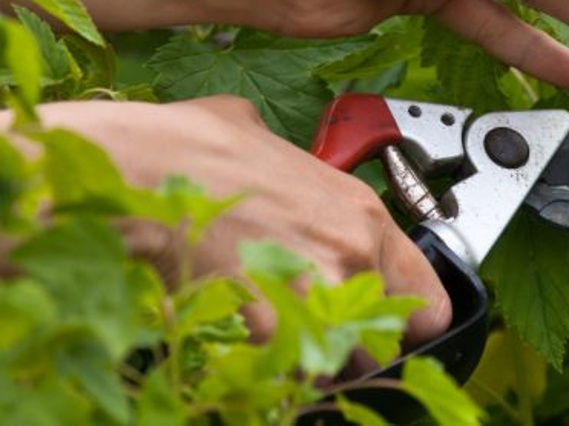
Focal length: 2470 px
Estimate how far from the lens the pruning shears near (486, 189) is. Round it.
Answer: Depth: 88 cm.
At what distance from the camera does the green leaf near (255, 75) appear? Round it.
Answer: Maybe 94 cm.
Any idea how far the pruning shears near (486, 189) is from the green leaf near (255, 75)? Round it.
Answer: roughly 12 cm
